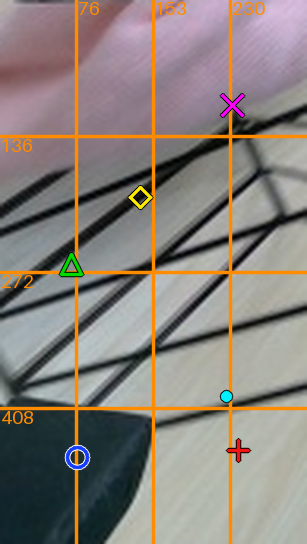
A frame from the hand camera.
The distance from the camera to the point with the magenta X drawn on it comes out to 186 millimeters.
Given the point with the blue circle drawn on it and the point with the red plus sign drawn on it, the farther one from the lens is the point with the red plus sign drawn on it.
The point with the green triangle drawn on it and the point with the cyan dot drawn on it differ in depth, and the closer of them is the point with the green triangle drawn on it.
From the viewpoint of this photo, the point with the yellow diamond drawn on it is 338 millimeters away.
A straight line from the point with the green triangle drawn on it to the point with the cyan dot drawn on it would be 118 millimeters long.
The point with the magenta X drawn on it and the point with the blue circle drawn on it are 120 millimeters apart.
